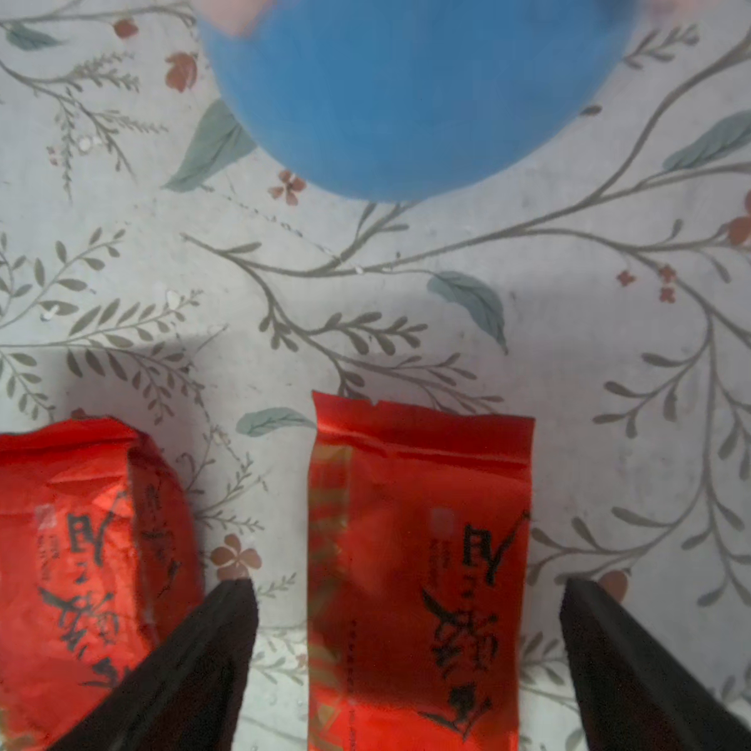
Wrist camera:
fingertips → the bag located at (418, 478) (m):
0.027
